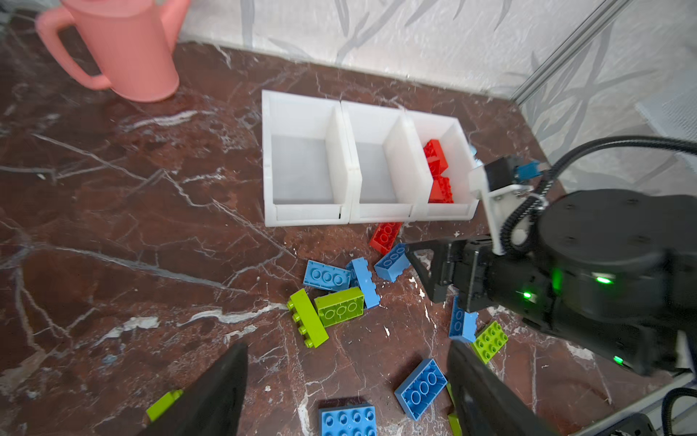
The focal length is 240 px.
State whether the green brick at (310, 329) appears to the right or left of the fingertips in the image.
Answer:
left
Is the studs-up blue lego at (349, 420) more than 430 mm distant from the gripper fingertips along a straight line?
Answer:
no
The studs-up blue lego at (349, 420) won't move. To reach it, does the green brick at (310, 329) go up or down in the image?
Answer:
down
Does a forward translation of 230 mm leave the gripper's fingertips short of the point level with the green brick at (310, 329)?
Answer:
no
